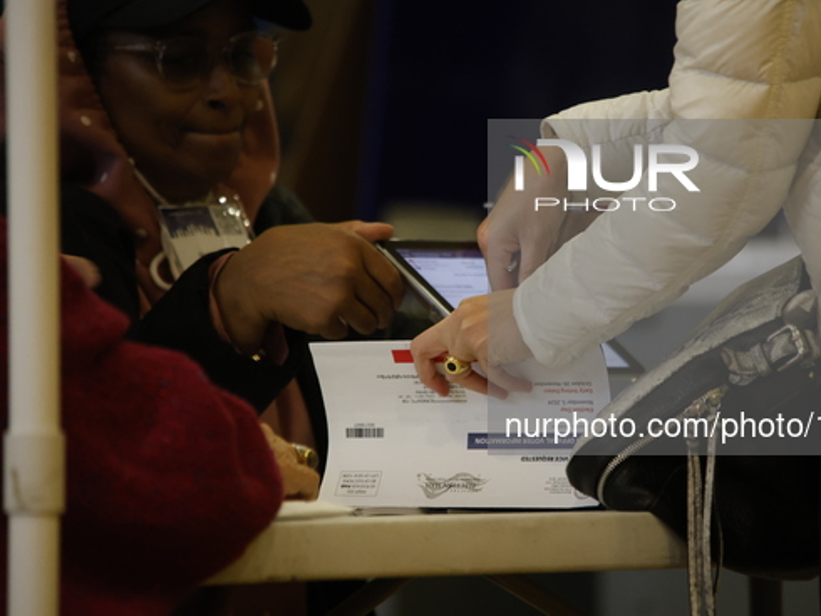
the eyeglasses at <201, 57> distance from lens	1.62 m.
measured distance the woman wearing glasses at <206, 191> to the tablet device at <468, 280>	0.43 m.
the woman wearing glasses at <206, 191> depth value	1.68 m.
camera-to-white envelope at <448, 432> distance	1.16 m.
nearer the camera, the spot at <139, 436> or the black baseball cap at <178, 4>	The spot at <139, 436>.
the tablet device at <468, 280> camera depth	1.38 m.
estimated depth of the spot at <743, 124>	0.99 m.
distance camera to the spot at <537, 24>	1.91 m.
